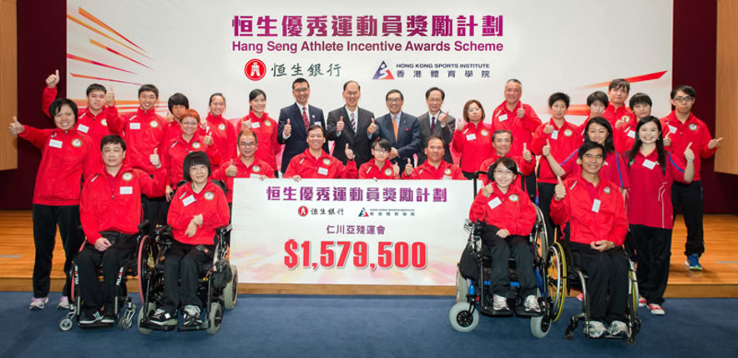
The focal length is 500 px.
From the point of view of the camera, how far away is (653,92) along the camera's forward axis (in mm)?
6031

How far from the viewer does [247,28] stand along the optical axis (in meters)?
6.07

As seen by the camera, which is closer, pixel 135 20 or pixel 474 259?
pixel 474 259

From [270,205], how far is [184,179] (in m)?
0.70

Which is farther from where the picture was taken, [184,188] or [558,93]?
[558,93]

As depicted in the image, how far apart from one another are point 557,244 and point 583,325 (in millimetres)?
489

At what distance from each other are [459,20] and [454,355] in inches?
171

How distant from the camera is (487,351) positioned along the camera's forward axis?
290 cm

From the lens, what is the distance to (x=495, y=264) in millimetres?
3059

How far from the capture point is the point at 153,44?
20.1 feet

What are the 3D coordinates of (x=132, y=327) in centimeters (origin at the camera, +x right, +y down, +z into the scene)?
(-151, 95, 321)

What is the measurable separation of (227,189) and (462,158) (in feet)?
7.09

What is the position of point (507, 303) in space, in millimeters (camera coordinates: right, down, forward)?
(849, 764, 3088)

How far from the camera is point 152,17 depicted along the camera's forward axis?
6109 millimetres

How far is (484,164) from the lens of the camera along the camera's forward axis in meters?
4.22

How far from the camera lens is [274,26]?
605 centimetres

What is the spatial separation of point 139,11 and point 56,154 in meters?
3.25

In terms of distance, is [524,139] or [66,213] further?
[524,139]

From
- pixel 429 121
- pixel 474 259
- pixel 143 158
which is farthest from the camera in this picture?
pixel 429 121

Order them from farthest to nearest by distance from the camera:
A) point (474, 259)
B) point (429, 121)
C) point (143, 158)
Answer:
point (429, 121), point (143, 158), point (474, 259)

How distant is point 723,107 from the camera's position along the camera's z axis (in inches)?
259

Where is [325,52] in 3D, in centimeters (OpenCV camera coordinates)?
(-53, -153, 610)

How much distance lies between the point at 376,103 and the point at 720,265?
384 cm
